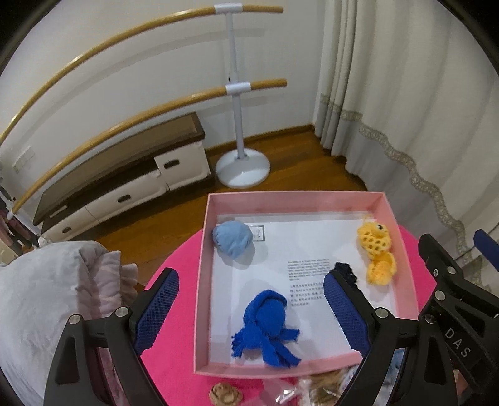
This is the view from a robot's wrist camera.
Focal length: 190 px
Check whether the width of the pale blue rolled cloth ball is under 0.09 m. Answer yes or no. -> Yes.
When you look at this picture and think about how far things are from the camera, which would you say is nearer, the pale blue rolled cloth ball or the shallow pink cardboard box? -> pale blue rolled cloth ball
